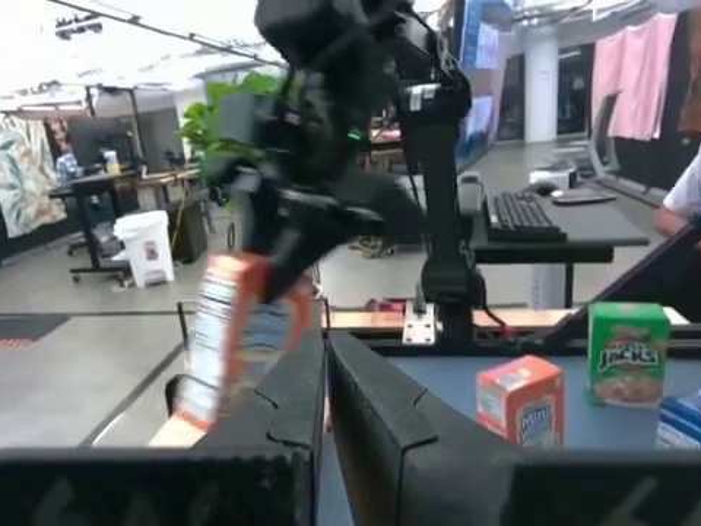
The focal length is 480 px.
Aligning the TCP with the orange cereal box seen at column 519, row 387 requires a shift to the right.
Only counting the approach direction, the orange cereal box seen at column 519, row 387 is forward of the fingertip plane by 0.277 metres.
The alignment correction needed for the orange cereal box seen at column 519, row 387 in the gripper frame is 0.209 metres right and 0.199 metres down.
